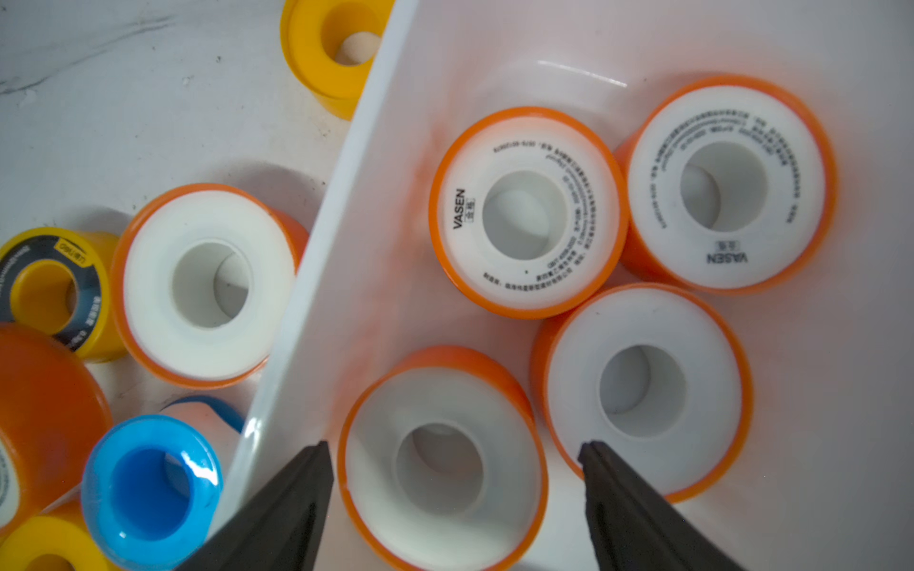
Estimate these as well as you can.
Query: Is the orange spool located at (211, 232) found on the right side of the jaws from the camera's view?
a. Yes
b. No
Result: b
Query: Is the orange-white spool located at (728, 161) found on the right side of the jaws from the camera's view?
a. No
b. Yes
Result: b
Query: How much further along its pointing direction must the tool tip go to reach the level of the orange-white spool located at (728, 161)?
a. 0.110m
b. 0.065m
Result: b
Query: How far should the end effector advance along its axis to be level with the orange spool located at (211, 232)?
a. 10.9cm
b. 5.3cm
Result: b
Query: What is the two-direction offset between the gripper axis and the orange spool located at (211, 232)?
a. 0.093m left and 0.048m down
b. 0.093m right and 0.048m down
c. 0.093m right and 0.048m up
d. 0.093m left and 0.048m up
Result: d
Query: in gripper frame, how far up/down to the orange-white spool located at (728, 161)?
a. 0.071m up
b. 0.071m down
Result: a
